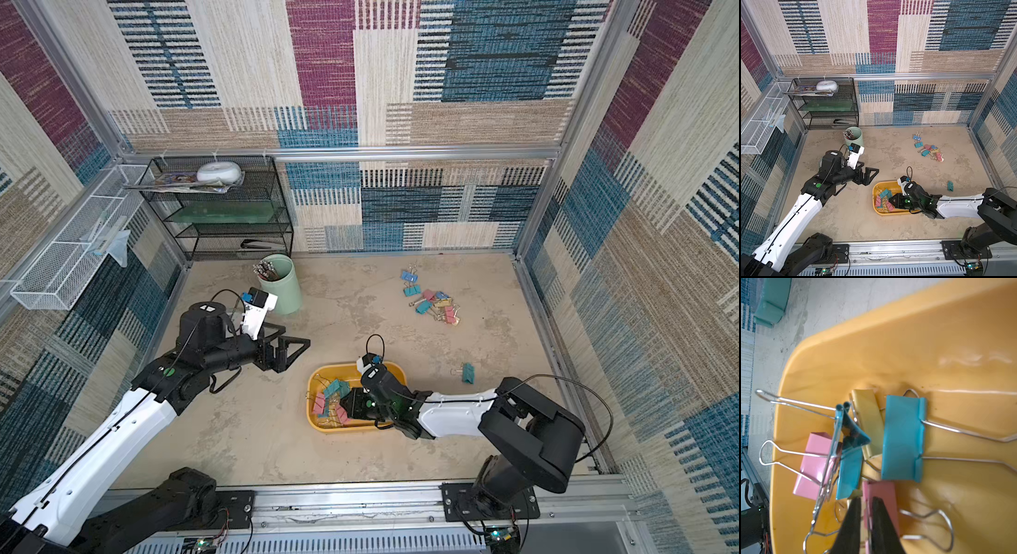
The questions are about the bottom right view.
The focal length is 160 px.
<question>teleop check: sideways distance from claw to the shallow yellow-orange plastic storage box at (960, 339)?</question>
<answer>33 millimetres right</answer>
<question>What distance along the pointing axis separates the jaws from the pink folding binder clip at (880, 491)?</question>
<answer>10 millimetres</answer>
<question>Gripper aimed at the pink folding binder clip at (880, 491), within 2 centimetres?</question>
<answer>yep</answer>
